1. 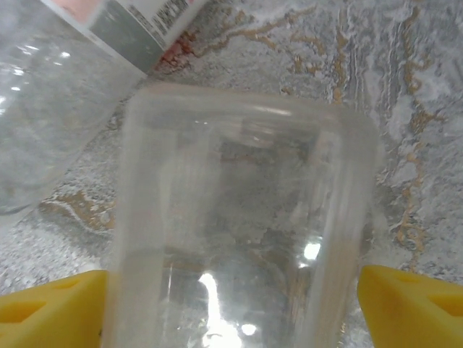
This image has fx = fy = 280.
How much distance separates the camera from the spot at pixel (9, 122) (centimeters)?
As far as I can tell, the spot at pixel (9, 122) is 8.7 centimetres from the camera.

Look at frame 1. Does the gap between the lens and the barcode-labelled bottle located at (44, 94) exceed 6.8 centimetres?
Yes.

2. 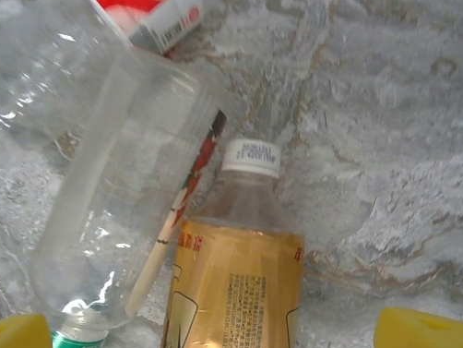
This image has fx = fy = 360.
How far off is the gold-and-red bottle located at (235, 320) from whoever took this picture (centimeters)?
As far as I can tell, the gold-and-red bottle located at (235, 320) is 15.4 centimetres from the camera.

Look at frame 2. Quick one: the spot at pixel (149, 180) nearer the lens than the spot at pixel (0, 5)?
Yes.

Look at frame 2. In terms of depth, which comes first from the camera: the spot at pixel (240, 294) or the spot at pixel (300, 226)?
Comparing the spot at pixel (240, 294) and the spot at pixel (300, 226), the smaller distance from the camera belongs to the spot at pixel (240, 294).

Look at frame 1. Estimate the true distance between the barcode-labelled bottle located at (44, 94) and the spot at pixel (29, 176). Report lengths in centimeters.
Measured point to point, the barcode-labelled bottle located at (44, 94) and the spot at pixel (29, 176) are 3.4 centimetres apart.

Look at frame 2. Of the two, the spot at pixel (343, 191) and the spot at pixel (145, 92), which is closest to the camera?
Looking at the spot at pixel (343, 191) and the spot at pixel (145, 92), what sits nearer the lens is the spot at pixel (145, 92).

